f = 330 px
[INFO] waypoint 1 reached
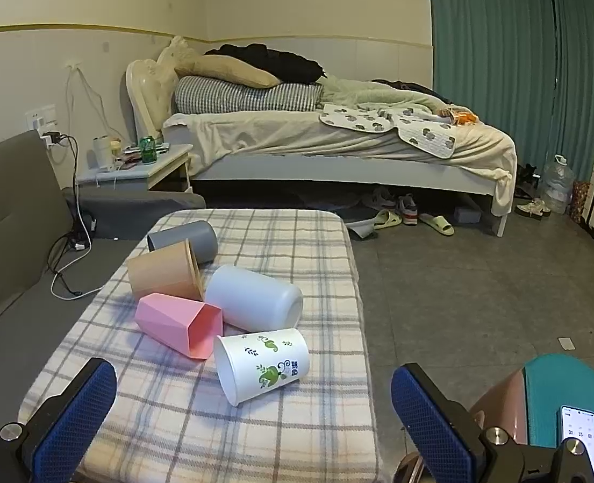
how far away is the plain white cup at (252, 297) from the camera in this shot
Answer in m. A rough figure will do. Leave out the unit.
0.4
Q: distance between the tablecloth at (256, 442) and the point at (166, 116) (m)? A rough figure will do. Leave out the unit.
1.9
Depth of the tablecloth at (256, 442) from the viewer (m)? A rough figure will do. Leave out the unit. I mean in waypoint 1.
0.3
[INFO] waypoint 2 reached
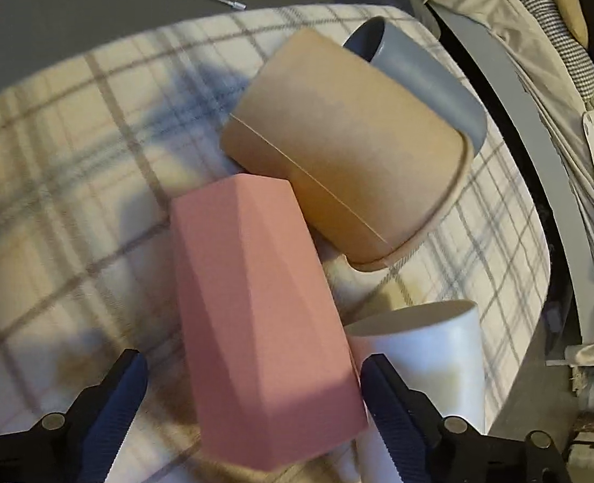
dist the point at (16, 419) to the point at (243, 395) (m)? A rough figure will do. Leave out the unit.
0.1
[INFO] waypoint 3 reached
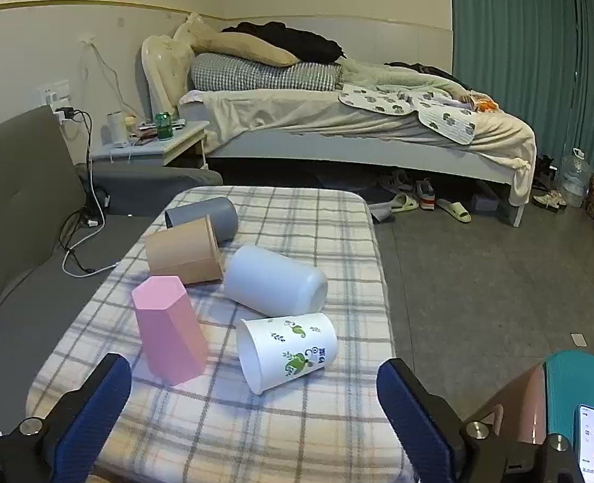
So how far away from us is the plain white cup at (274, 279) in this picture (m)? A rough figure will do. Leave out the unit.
0.3
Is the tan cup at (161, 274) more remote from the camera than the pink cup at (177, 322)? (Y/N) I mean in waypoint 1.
Y
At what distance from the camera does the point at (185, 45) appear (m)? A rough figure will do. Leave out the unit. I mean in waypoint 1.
2.1
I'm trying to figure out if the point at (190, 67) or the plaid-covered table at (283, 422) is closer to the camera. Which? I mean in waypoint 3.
plaid-covered table at (283, 422)
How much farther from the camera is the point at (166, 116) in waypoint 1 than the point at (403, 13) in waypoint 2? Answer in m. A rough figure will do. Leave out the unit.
1.4
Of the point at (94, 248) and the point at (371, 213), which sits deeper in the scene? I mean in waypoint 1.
point at (371, 213)
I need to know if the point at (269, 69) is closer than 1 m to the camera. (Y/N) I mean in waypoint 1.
N
